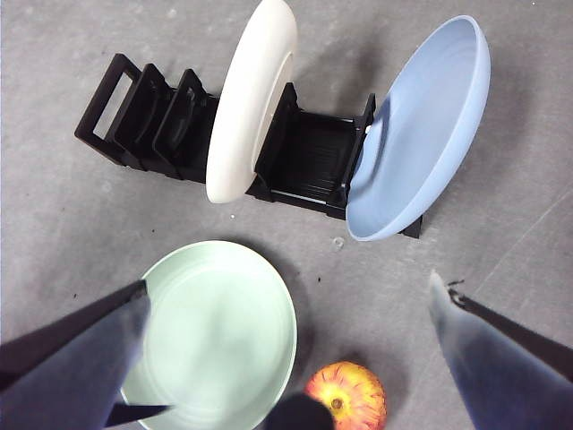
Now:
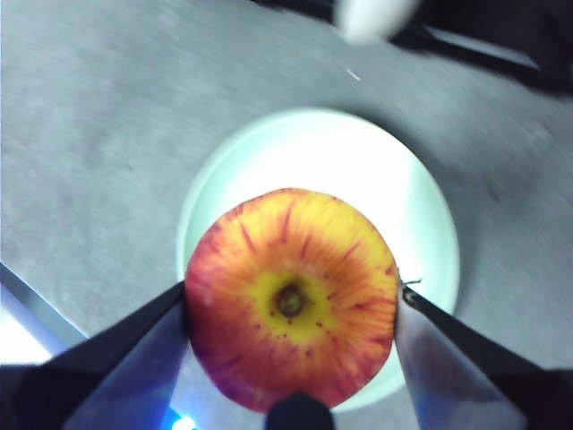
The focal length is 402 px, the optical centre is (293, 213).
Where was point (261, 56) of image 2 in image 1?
[171, 208]
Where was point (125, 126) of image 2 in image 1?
[72, 265]
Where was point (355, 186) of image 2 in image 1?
[237, 285]
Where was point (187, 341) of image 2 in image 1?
moved
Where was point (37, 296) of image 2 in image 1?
out of view
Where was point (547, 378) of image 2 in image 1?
on the gripper
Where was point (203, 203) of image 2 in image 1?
hidden
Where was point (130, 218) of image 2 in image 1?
hidden
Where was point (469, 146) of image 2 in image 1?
[302, 251]
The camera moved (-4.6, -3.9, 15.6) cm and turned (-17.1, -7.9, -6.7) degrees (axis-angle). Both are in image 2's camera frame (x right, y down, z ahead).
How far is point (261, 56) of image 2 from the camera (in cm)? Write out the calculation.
In image 1: (171, 208)
Lens distortion: small
With the camera's turn undone = (171, 208) rotated by (17.1, 7.9, 6.7) degrees = (233, 74)
Shift in x = 233 - 261 = -28 px
Pixels from centre = 233 - 293 = -60 px
Depth = (focal length * move right - pixels from centre * move ahead) / shift = (402 * (-4.6) - (-60) * 15.6) / (-28) = (-1849.2 - (-936)) / (-28) = -913.2 / (-28) = 32.6 cm
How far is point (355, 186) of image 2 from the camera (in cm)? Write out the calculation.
In image 1: (237, 285)
Lens distortion: small
With the camera's turn undone = (237, 285) rotated by (17.1, 7.9, 6.7) degrees = (292, 160)
Shift in x = 292 - 355 = -63 px
Pixels from centre = 292 - 293 = -1 px
Depth = (focal length * move right - pixels from centre * move ahead) / shift = (402 * (-4.6) - (-1) * 15.6) / (-63) = (-1849.2 - (-15.6)) / (-63) = -1833.6 / (-63) = 29.1 cm
